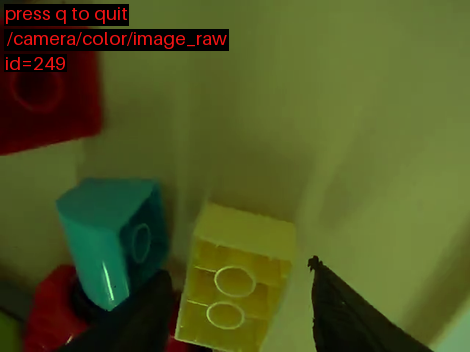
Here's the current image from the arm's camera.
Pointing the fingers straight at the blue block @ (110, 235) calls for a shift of 3.8cm to the left and 2.2cm up.
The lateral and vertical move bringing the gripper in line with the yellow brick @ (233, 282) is 0.3cm to the left and 0.1cm up.
